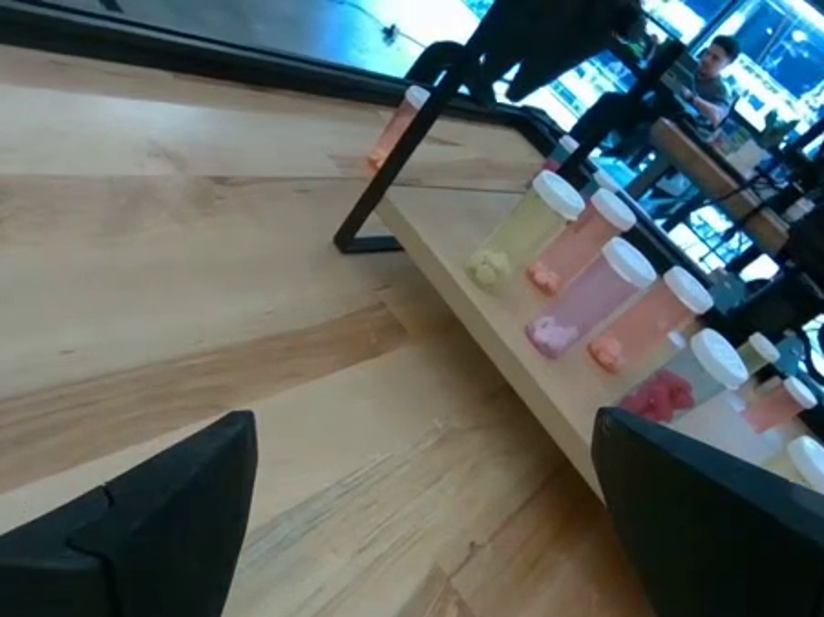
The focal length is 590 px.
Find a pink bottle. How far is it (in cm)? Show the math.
Pixel: (618, 274)
Opposite edges: (540, 351), (639, 252)
Size in the image = √((639 - 540)² + (351 - 252)²) = 140 px
Real size ≈ 6.5 cm
Depth = focal length · real size / size in the image = 590 · 6.5 / 140 = 27.4 cm
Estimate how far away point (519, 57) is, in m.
0.39
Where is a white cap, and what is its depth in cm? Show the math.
Pixel: (717, 355)
Opposite edges: (695, 334), (742, 382)
Size in the image = √((742 - 695)² + (382 - 334)²) = 67 px
Real size ≈ 2.6 cm
Depth = focal length · real size / size in the image = 590 · 2.6 / 67 = 22.9 cm
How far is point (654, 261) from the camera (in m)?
0.68
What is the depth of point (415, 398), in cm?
28.7
